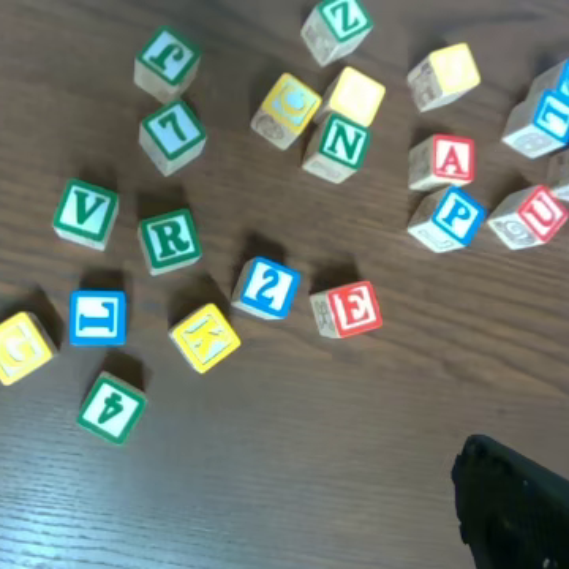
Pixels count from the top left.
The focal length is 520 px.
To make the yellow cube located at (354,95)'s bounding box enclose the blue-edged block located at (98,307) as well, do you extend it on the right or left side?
Left.
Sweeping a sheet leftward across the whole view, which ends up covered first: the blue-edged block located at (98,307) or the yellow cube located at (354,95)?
The yellow cube.
